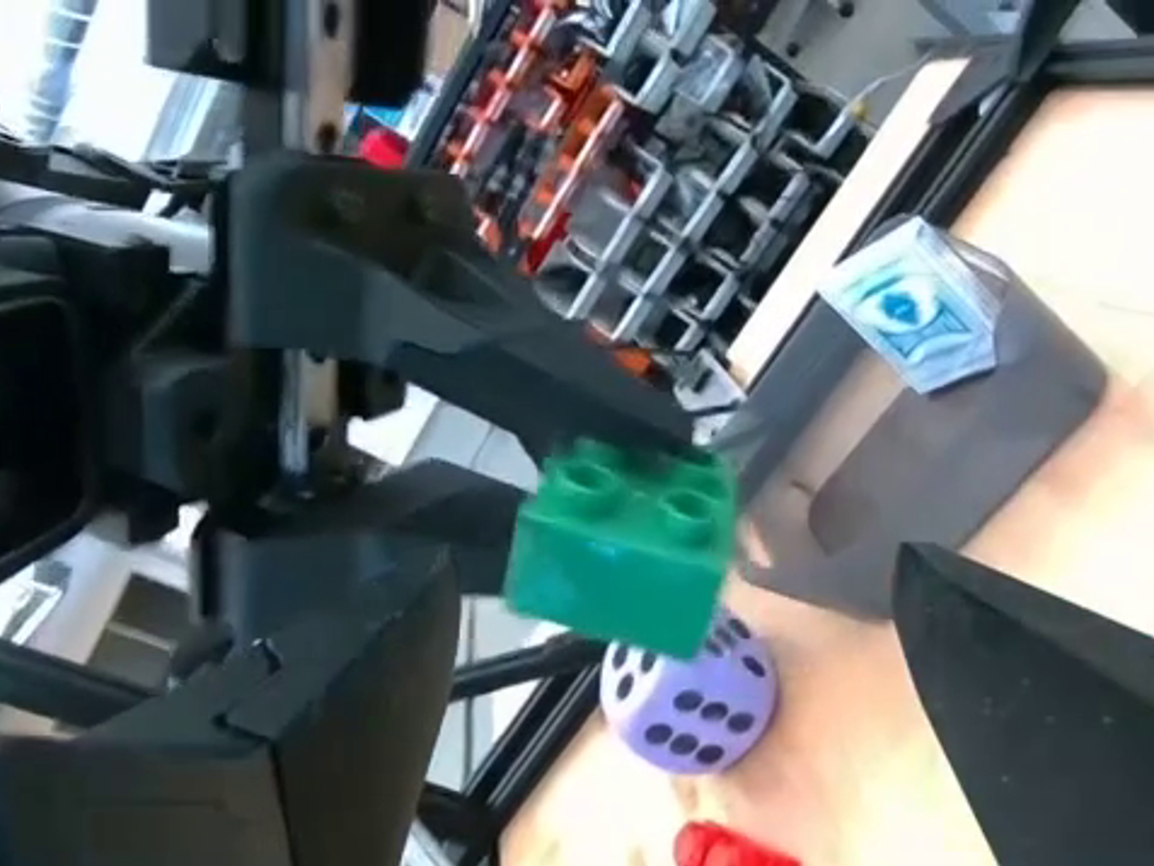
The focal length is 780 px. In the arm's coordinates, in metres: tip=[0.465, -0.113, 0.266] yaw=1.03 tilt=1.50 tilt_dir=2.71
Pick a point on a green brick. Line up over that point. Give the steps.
Green brick: at (625, 530)
Where the gripper would land: (706, 590)
Offset right in the image ≈ -0.003 m
Offset up in the image ≈ 0.011 m
Image right, in the arm's axes = (cos(yaw), sin(yaw)) = (cos(1.03), sin(1.03)) = (0.515, 0.857)
Image up, in the arm's axes = (-sin(yaw), cos(yaw)) = (-0.857, 0.515)
Move = offset right × image right + offset up × image up = -0.003 × (0.515, 0.857) + 0.011 × (-0.857, 0.515) = (-0.011, 0.003) m
Goal = tip + move = (0.465, -0.113) + (-0.011, 0.003) = (0.454, -0.110) m
Length of the move = √((-0.011)² + 0.003²) = 0.011 m
Lined up before the move (within 0.02 m)? 0.011 < 0.02, so yes
